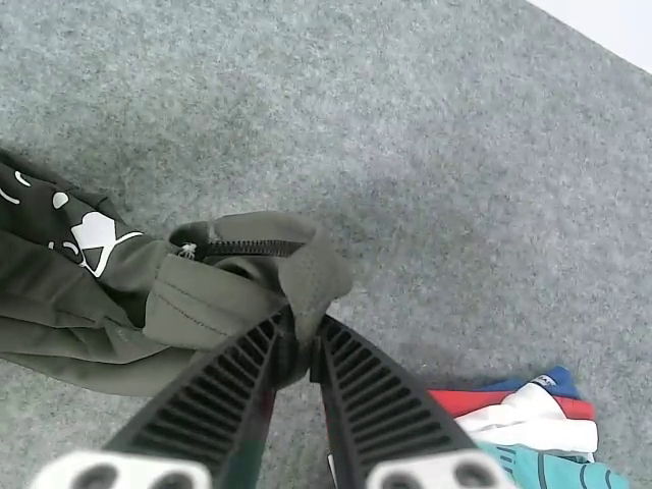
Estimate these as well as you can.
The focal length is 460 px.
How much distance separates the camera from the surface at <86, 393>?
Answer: approx. 27.6 cm
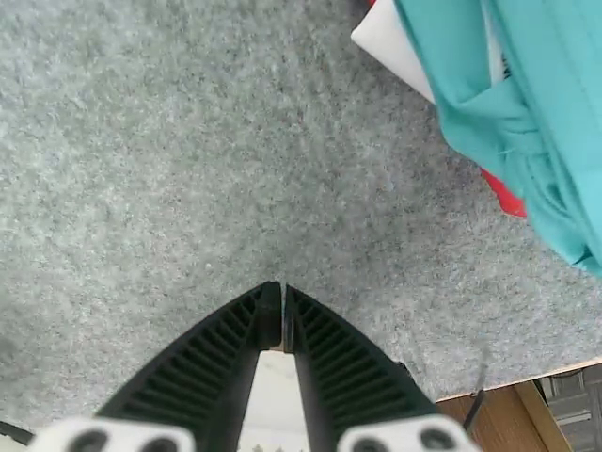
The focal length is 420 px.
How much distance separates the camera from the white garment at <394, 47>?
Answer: approx. 14.1 cm
